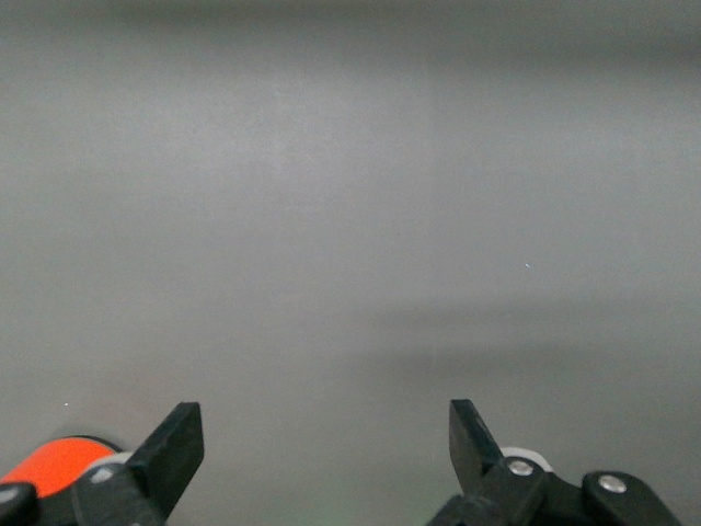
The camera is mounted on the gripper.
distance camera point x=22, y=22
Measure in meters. around 0.564 m
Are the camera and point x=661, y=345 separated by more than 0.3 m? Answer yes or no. yes
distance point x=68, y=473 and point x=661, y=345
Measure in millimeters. around 890 mm
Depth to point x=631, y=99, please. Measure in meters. around 0.570 m
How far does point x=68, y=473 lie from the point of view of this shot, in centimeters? around 61.2 cm
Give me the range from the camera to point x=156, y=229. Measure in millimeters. around 605 mm
